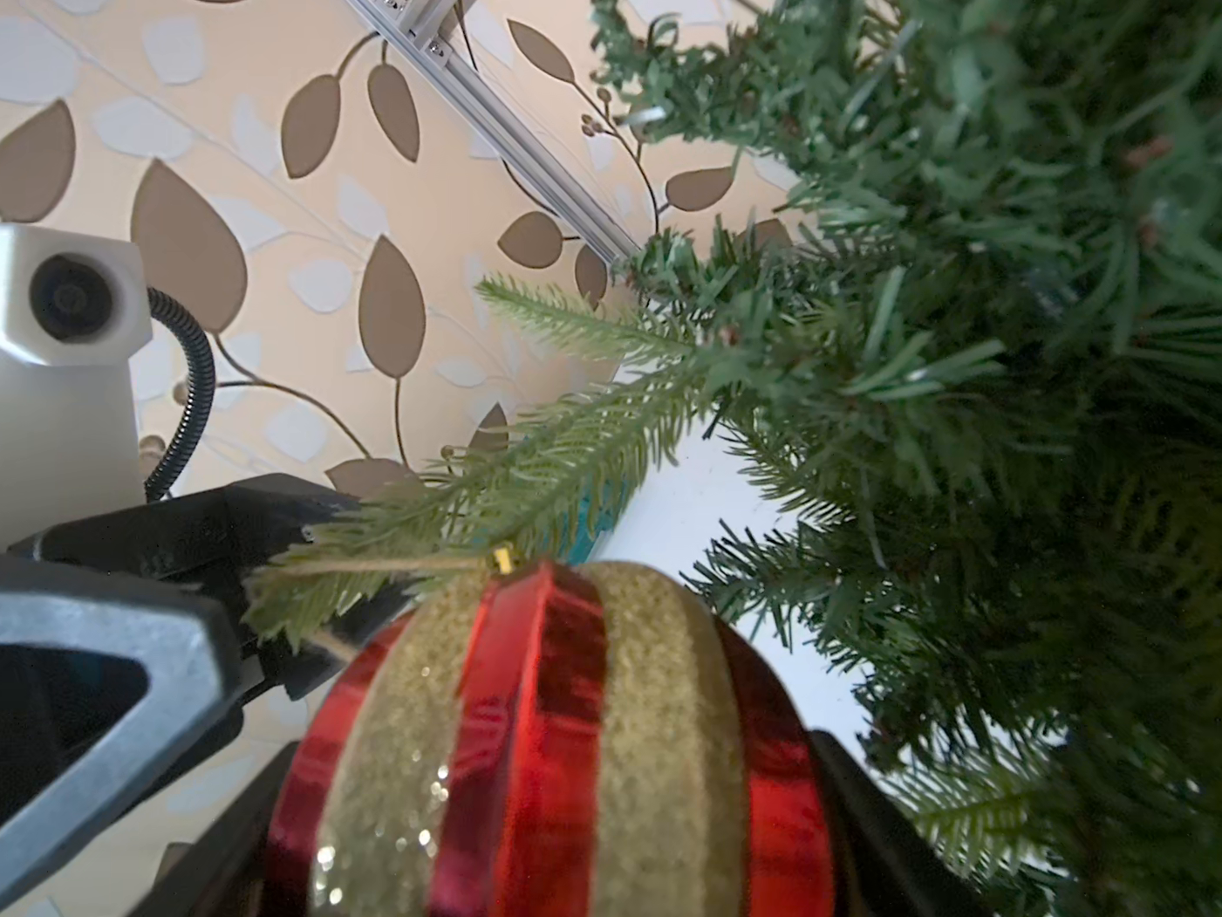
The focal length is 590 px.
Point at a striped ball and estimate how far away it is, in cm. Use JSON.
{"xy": [549, 803], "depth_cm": 6.2}
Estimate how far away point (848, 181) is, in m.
0.10
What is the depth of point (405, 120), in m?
0.69
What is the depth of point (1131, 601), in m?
0.11
